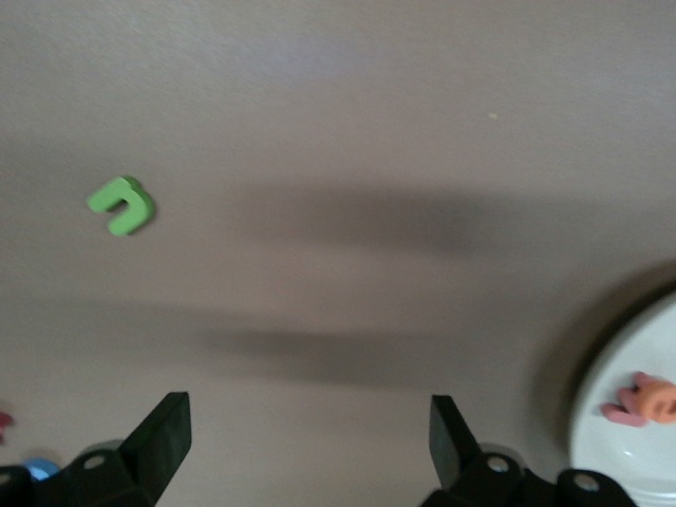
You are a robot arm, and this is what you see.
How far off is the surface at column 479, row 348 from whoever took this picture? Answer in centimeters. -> Depth: 24.1cm.
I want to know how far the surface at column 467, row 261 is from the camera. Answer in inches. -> Its depth is about 8.8in.
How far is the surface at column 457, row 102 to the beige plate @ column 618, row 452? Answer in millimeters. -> That's roughly 247mm.
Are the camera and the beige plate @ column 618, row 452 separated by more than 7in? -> yep
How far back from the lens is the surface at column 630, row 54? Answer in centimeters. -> I'd estimate 19.4cm.
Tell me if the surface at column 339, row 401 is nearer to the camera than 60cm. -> yep
